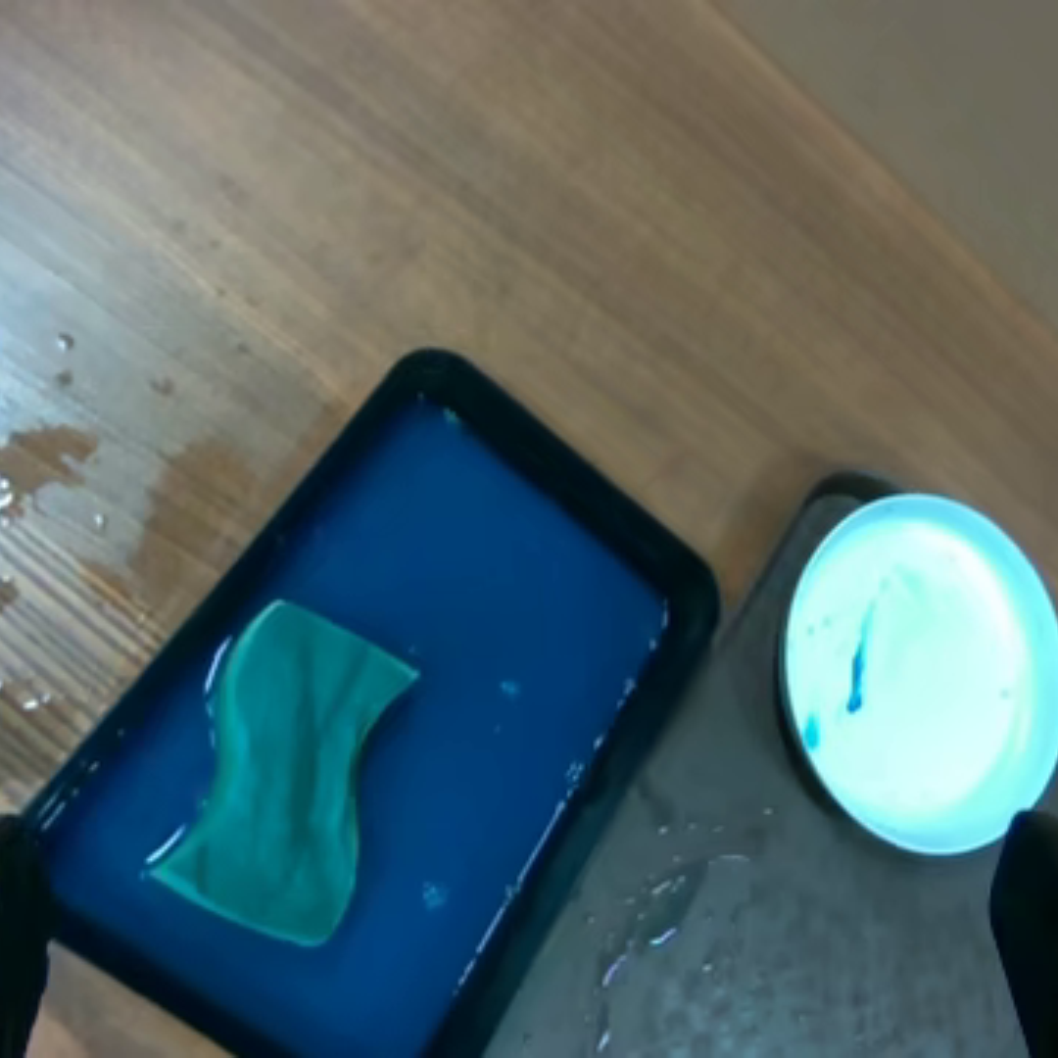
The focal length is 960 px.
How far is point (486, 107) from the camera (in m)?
0.505
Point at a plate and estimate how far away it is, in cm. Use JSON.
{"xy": [930, 674], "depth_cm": 52.5}
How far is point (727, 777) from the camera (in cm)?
46.2
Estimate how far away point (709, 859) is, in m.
0.447
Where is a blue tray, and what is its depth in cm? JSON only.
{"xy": [433, 677], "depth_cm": 41.6}
